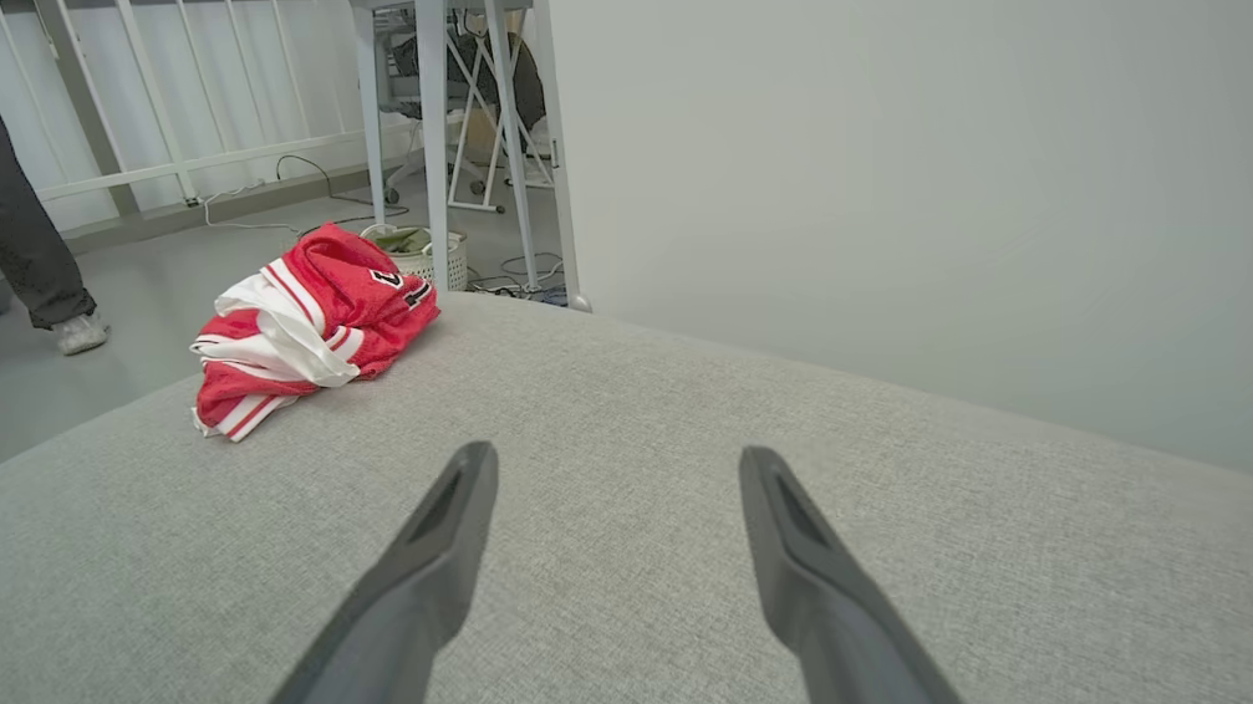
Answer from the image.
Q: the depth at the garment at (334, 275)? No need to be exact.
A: Roughly 17 inches.
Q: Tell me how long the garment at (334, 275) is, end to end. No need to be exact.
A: Roughly 7 inches.
